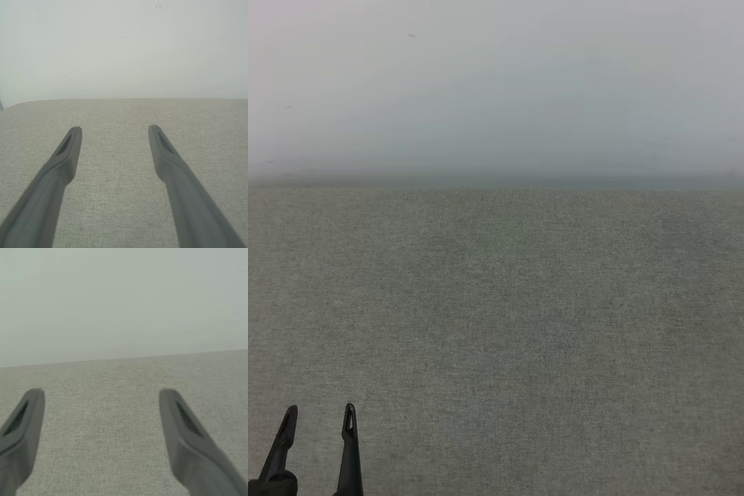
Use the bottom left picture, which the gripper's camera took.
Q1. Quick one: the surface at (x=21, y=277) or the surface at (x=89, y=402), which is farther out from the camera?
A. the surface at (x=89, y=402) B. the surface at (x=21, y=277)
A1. B.

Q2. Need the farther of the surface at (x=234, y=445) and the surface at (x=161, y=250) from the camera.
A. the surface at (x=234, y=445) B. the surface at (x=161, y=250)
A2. B.

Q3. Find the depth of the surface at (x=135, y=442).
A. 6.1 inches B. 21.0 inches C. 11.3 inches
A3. C.

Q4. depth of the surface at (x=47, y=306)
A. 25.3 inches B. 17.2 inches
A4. A.

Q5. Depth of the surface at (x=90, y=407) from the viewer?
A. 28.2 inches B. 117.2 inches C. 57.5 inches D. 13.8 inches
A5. D.

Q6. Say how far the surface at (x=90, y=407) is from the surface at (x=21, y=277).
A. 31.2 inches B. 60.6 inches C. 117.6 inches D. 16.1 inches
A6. D.

